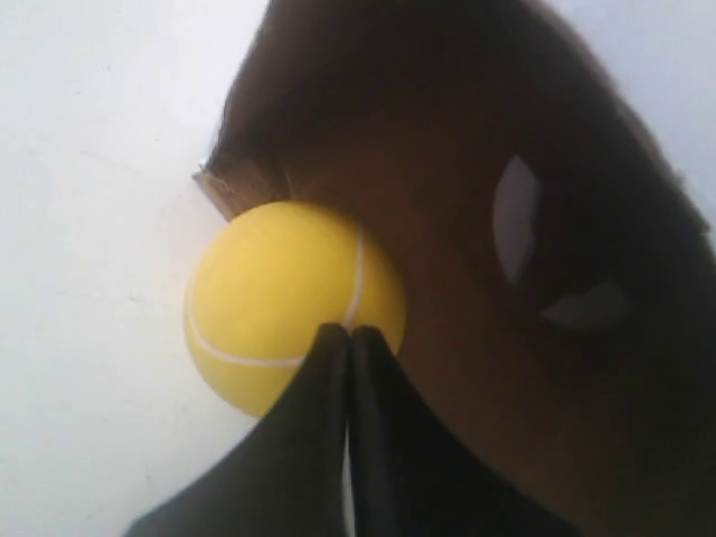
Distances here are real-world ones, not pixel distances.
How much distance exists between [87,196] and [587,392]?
196 mm

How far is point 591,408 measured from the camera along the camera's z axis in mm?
220

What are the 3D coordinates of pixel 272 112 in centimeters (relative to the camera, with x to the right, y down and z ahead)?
(-3.0, -4.8, 19.8)

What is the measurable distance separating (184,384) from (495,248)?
0.126m

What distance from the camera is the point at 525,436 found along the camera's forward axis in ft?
0.688

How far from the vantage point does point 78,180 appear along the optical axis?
6.65 inches

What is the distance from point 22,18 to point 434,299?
0.163 m

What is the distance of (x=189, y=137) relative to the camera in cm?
18.4

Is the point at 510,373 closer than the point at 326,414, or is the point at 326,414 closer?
the point at 326,414

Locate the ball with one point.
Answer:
(275, 284)

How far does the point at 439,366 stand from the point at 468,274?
0.037 meters

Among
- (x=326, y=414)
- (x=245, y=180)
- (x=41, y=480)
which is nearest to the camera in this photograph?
(x=326, y=414)

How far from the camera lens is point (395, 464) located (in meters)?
0.074

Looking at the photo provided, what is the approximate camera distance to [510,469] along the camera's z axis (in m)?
0.205

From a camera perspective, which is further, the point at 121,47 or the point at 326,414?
the point at 121,47

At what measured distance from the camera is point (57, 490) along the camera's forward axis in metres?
0.152

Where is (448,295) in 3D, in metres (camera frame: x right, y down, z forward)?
(0.035, 0.019, 0.210)

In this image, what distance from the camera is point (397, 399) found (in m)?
0.091
